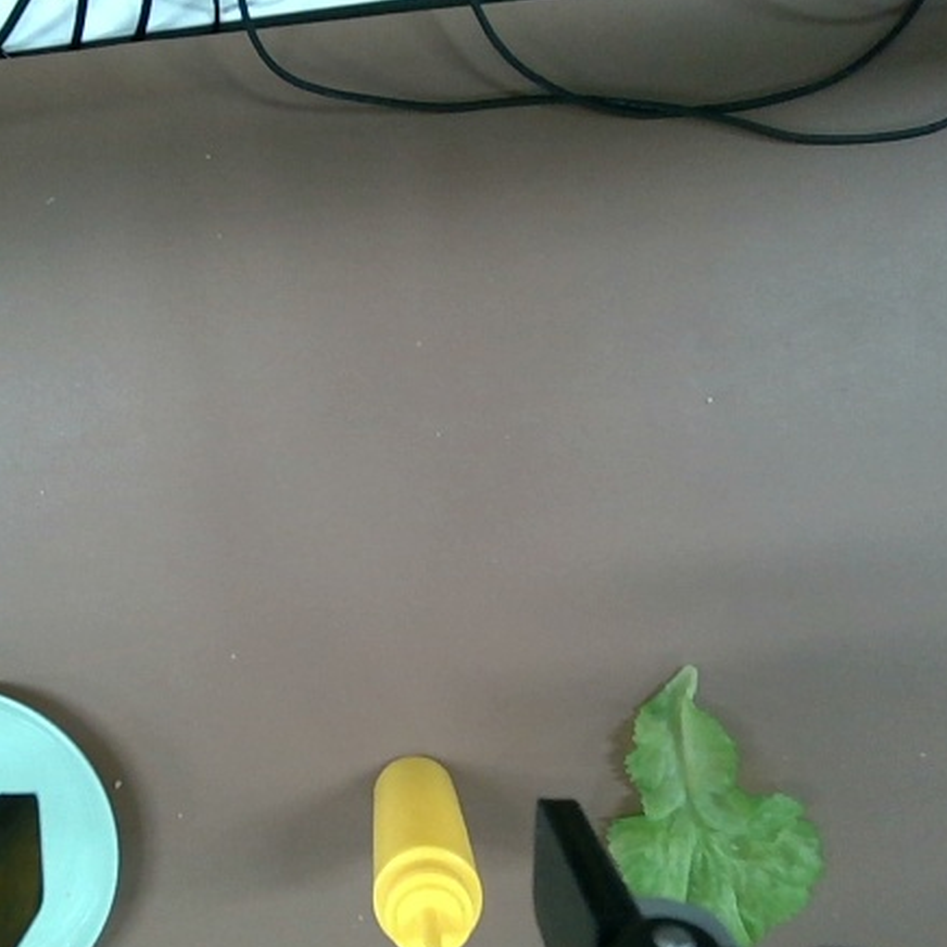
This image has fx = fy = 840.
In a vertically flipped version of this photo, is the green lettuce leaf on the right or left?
right

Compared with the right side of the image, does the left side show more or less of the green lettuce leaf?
less

